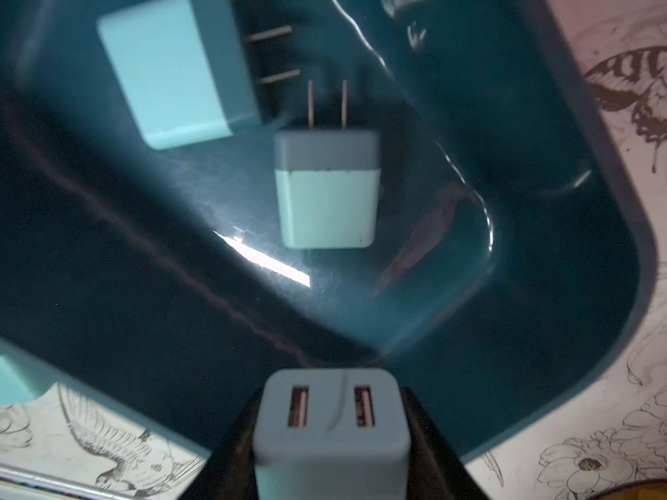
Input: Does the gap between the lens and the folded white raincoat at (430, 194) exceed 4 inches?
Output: Not in view.
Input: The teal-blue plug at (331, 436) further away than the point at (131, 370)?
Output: No.
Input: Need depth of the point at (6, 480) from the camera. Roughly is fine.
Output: 8 inches.
